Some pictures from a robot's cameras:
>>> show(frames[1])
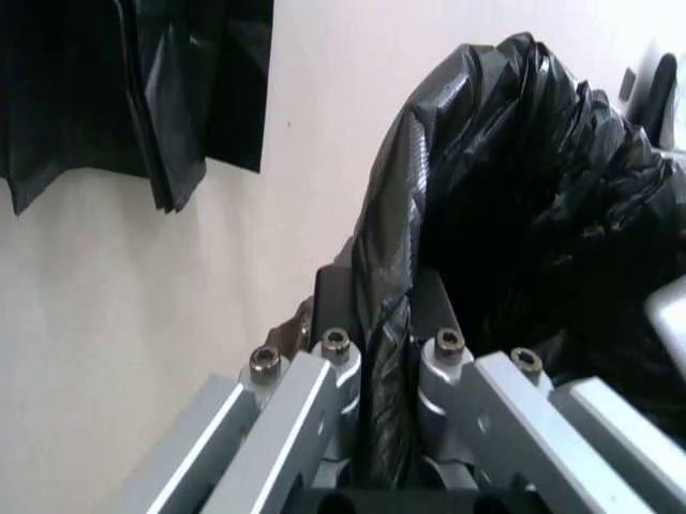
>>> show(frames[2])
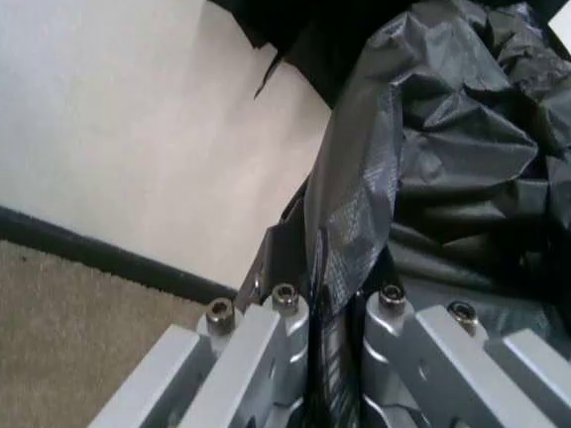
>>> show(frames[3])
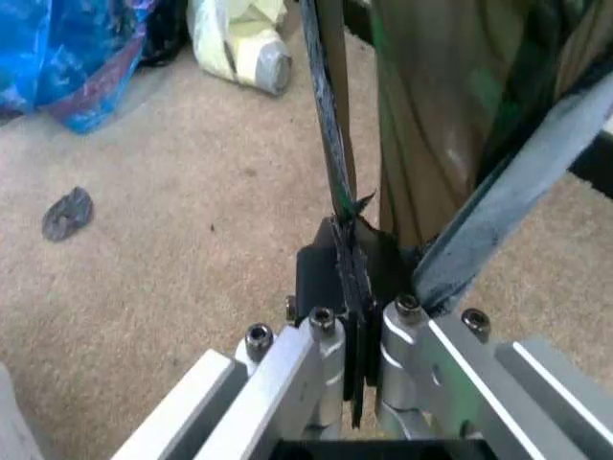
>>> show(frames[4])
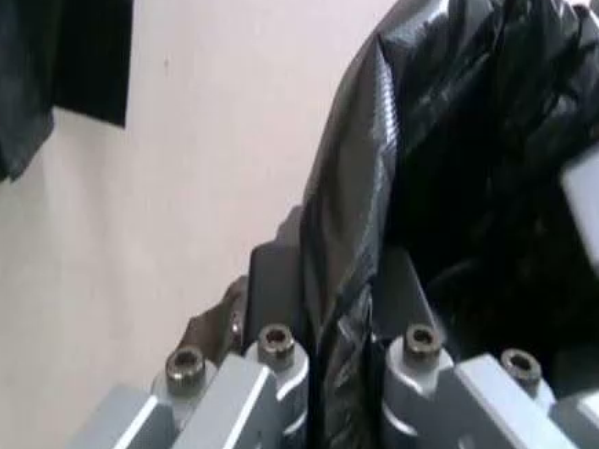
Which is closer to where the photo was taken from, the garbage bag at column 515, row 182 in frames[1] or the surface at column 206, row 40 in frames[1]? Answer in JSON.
{"answer": "garbage bag at column 515, row 182 in frames[1]"}
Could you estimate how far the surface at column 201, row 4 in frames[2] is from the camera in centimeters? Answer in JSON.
{"answer_cm": 32.6}
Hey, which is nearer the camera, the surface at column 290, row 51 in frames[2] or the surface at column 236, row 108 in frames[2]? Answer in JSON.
{"answer": "surface at column 290, row 51 in frames[2]"}
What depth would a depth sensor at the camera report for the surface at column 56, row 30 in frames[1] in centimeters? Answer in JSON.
{"answer_cm": 26.9}
